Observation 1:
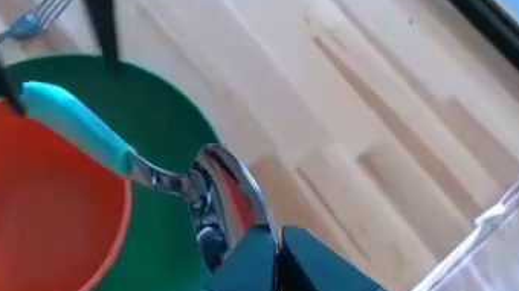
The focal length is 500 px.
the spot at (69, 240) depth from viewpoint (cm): 35.6
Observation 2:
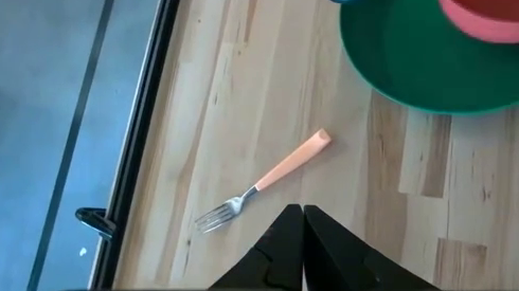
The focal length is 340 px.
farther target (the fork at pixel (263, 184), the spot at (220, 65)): spot at (220, 65)
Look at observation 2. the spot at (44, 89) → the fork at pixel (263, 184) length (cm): 214.0
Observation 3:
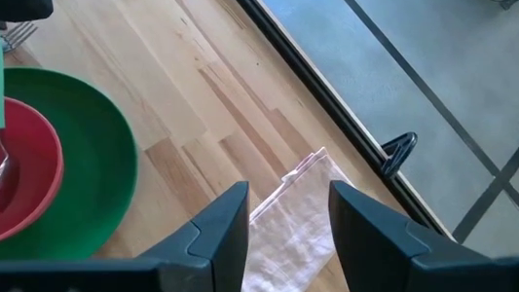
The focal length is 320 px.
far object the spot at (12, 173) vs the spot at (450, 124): spot at (450, 124)
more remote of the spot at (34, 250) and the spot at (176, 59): spot at (176, 59)
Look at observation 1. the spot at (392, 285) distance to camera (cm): 38.7
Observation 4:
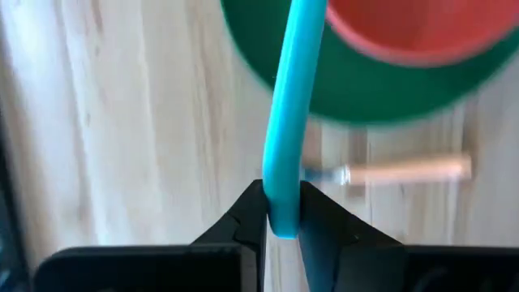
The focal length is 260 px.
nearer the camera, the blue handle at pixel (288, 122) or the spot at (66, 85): blue handle at pixel (288, 122)
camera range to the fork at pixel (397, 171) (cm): 25.6
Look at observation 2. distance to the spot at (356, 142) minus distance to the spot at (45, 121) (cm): -164.1
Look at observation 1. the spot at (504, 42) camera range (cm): 47.4
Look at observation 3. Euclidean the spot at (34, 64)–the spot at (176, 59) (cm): 18.8
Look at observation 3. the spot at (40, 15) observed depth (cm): 24.4
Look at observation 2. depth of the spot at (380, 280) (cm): 5.9
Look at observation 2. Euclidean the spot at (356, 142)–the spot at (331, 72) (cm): 9.7
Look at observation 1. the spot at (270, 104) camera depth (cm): 43.6
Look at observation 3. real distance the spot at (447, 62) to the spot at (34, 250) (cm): 230.7
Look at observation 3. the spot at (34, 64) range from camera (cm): 42.2
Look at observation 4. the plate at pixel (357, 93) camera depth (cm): 23.9
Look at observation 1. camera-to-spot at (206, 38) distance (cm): 45.6
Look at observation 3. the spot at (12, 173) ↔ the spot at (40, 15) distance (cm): 20.6
